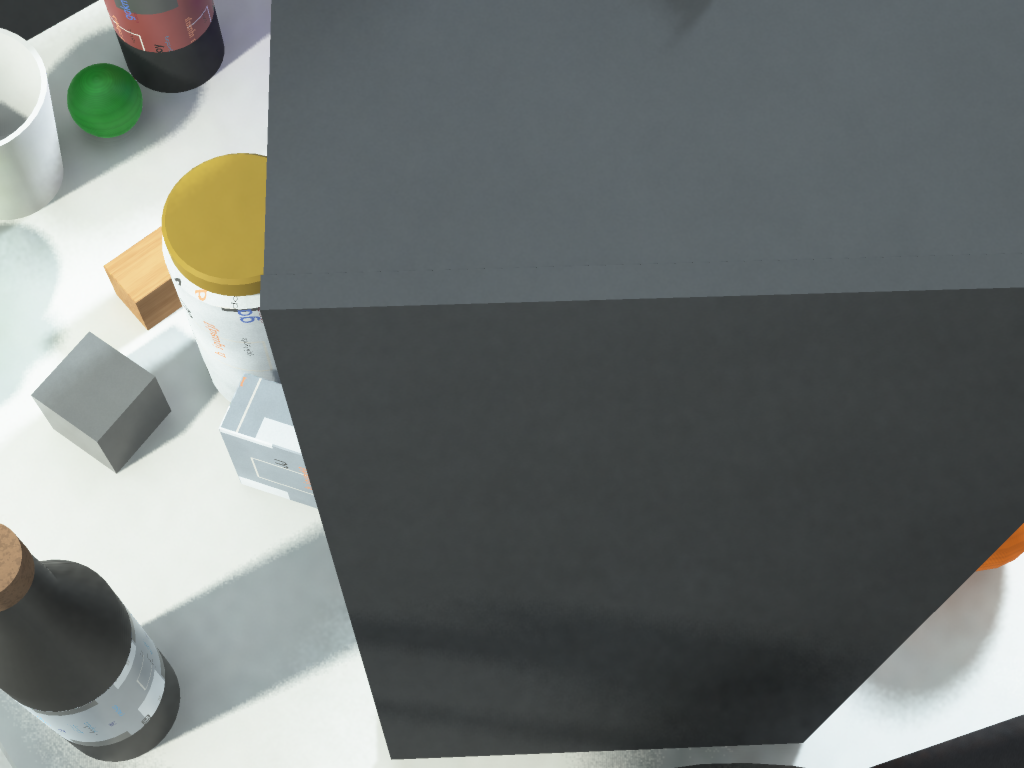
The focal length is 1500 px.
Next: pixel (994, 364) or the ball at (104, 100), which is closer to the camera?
pixel (994, 364)
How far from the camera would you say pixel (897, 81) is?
326 mm
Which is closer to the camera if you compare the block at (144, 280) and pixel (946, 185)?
pixel (946, 185)
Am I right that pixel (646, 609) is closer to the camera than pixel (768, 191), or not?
no
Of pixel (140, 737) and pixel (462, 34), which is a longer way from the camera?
pixel (140, 737)
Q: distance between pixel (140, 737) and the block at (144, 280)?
245 mm
